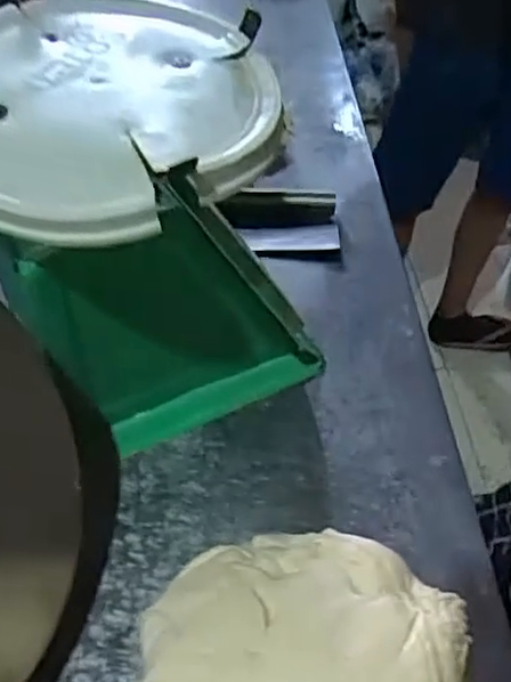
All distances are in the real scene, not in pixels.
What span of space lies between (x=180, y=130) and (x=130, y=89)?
0.188 feet

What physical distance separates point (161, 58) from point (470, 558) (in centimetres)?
42.4

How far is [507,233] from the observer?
70.92 inches

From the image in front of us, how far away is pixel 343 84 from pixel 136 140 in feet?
2.298

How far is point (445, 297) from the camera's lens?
191.2cm

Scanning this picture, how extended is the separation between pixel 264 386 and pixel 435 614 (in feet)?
0.969

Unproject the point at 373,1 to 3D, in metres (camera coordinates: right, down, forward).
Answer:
(0.388, -1.089, 2.546)

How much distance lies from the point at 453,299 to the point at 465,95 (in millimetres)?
584

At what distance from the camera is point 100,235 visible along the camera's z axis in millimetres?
438

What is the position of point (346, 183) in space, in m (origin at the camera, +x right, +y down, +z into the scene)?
(0.109, -0.185, 0.904)

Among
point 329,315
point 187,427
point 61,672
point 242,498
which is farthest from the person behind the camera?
point 329,315

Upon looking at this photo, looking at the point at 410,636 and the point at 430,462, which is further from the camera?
the point at 430,462

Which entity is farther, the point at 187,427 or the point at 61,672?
the point at 187,427

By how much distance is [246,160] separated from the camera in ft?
1.485

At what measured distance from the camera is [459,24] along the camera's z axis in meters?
1.288

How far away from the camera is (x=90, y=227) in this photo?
1.424 ft

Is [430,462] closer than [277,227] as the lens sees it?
Yes

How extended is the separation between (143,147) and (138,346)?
7.34 inches

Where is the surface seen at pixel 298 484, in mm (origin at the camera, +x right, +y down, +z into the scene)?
(36, 121, 604)

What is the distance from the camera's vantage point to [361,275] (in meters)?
0.801

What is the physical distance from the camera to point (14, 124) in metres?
0.467

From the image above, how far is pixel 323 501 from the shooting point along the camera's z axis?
1.936ft

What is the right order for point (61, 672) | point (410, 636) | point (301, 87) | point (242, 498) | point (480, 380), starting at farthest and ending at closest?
point (480, 380) > point (301, 87) > point (242, 498) > point (61, 672) > point (410, 636)
